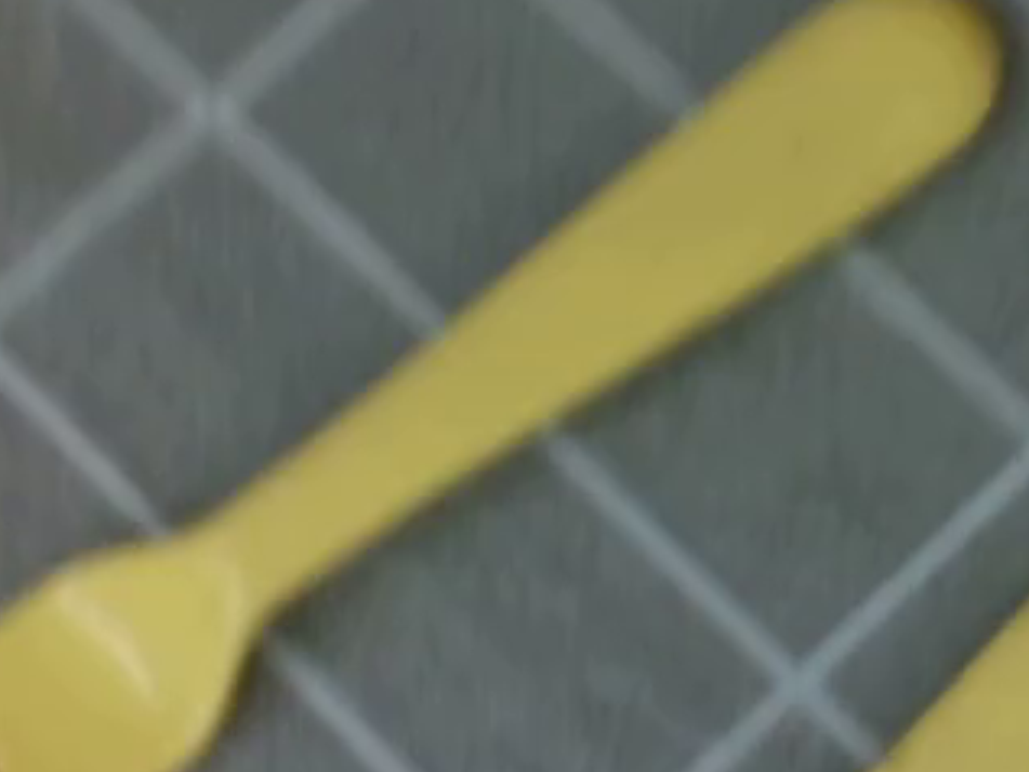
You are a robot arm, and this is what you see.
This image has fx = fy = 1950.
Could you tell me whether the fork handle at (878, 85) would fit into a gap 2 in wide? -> Yes
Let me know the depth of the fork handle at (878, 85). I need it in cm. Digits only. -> 21
